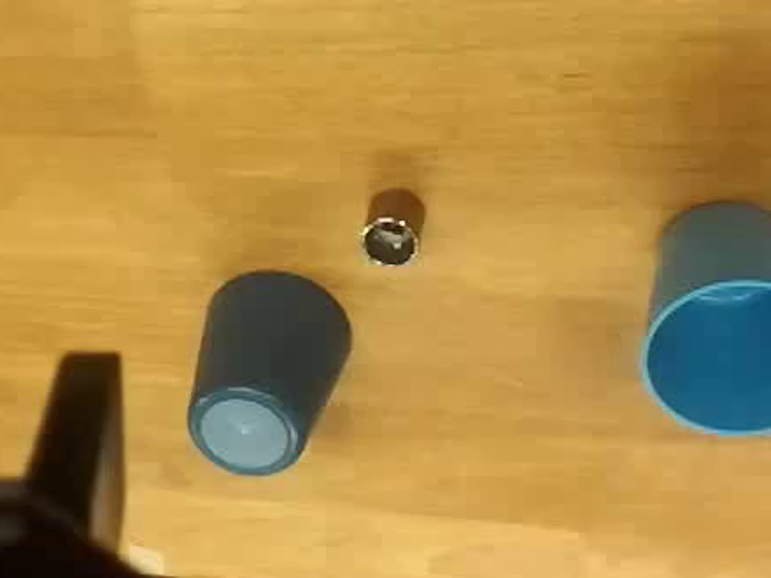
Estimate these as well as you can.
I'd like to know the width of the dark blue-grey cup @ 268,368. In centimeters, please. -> 6.6 cm.
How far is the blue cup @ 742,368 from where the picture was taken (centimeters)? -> 53.8 cm.
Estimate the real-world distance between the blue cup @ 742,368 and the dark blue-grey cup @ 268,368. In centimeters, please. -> 20.3 cm.
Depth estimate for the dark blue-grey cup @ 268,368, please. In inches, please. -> 23.1 in.
